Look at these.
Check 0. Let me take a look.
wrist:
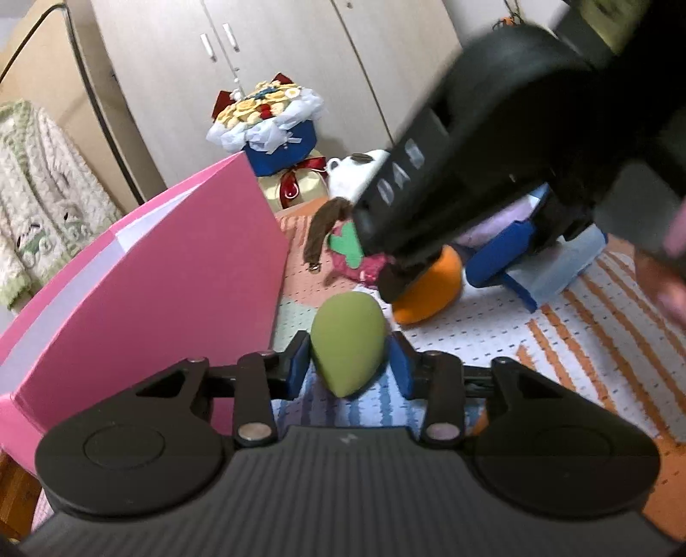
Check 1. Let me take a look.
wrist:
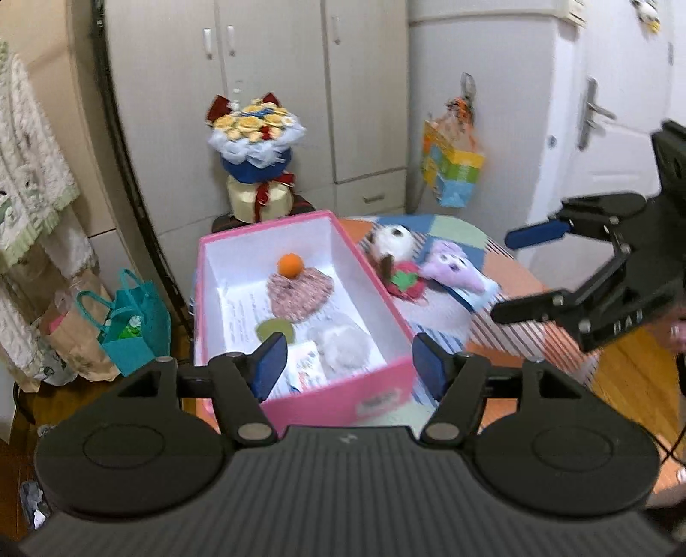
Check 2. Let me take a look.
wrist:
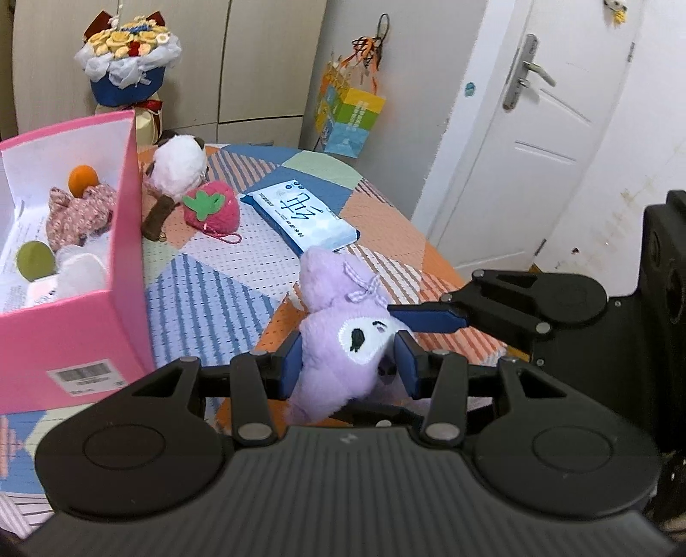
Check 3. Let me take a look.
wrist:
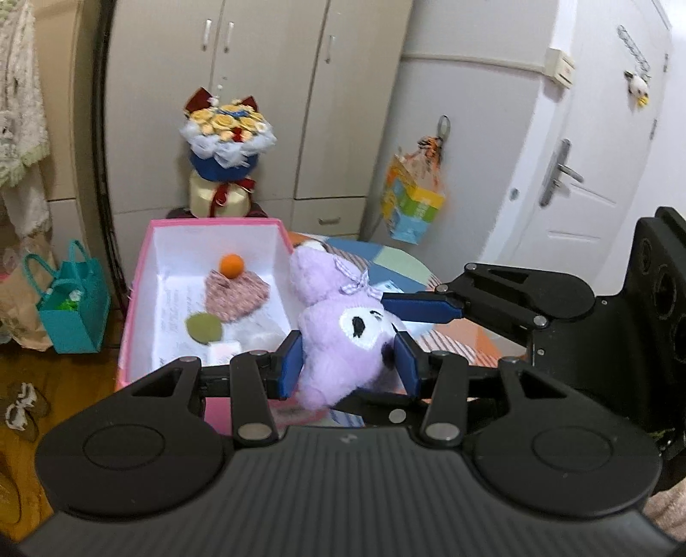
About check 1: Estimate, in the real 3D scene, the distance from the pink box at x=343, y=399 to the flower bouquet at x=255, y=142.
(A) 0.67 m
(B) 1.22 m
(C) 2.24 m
(A) 0.67 m
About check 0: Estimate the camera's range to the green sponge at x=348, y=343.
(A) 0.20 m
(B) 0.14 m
(B) 0.14 m
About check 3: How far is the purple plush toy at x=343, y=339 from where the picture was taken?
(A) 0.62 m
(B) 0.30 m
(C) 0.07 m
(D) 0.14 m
(D) 0.14 m
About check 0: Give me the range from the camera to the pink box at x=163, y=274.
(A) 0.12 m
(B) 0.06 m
(A) 0.12 m
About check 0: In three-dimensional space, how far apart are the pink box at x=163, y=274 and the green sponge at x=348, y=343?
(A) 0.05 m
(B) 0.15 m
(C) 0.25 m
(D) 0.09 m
(D) 0.09 m
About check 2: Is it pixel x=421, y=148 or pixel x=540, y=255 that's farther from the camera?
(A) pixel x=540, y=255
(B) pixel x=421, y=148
(A) pixel x=540, y=255
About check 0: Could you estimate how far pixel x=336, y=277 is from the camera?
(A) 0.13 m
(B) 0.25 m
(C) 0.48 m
(B) 0.25 m
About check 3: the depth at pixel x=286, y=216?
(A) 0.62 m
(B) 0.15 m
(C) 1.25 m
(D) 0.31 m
(C) 1.25 m
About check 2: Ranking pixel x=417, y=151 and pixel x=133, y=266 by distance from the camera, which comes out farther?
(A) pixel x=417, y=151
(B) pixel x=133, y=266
(A) pixel x=417, y=151
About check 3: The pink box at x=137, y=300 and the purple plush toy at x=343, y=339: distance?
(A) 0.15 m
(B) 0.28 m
(B) 0.28 m
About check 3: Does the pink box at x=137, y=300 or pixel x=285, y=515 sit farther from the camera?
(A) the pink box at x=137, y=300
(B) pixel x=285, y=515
(A) the pink box at x=137, y=300
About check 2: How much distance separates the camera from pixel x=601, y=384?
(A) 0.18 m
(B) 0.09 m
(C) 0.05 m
(B) 0.09 m
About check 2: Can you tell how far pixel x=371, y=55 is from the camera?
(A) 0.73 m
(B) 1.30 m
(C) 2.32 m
(A) 0.73 m
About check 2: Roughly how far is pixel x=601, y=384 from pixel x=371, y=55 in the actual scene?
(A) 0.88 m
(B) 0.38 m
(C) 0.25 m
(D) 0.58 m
(A) 0.88 m
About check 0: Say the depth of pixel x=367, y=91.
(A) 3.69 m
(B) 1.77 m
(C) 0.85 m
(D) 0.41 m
(C) 0.85 m
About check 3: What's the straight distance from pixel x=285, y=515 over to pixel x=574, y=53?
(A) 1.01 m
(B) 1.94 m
(A) 1.01 m
